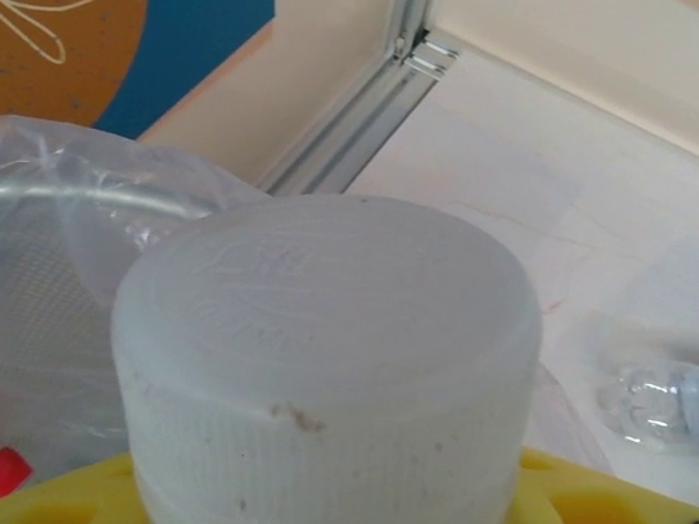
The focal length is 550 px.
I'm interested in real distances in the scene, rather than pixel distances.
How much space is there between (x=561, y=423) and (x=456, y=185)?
0.22 meters

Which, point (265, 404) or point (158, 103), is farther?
point (158, 103)

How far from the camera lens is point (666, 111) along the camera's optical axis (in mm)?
556

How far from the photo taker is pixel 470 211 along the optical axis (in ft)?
1.62

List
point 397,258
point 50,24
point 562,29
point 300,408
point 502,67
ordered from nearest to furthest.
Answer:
point 300,408 → point 397,258 → point 50,24 → point 562,29 → point 502,67

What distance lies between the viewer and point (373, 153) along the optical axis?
1.713 ft

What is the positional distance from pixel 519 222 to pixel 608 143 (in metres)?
0.14

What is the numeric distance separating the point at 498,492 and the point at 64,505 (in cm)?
5.3

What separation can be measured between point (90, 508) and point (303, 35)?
0.45 meters

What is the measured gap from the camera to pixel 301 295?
62mm

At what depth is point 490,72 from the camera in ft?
1.91

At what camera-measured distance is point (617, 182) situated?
1.729 feet

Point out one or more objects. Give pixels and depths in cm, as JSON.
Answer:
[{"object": "held bottle", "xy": [323, 348], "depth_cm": 5.4}]

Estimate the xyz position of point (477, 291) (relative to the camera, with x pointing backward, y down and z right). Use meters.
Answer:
(-0.064, 0.003, 0.015)

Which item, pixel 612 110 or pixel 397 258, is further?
pixel 612 110

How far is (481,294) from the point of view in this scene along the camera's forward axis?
64 mm

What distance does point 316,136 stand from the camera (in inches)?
21.56

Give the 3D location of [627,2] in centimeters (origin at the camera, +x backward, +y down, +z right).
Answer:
(-50.3, -23.4, 24.9)
